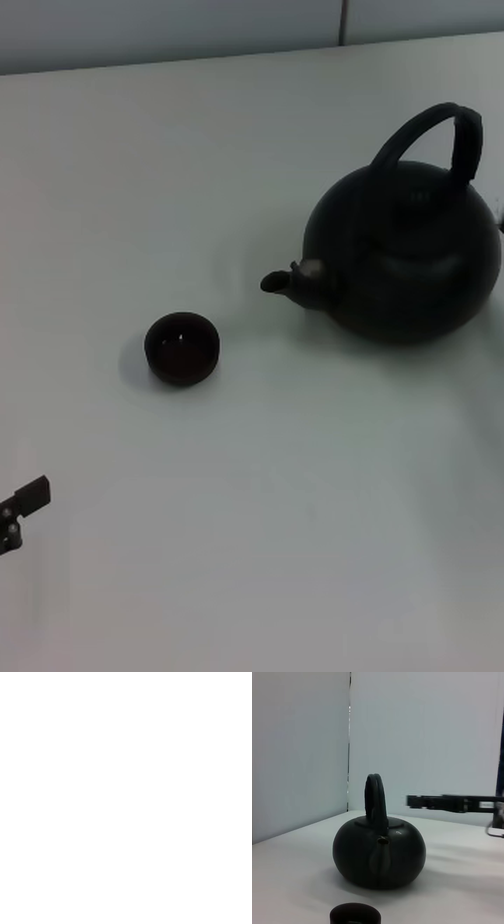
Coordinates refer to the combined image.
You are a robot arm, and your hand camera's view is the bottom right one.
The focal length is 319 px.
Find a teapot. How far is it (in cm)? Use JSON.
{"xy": [379, 853], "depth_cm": 40.4}
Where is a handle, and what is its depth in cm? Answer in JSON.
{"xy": [376, 798], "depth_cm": 41.2}
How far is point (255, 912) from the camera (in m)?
0.384
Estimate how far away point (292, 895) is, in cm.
43.0
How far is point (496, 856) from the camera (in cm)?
58.8
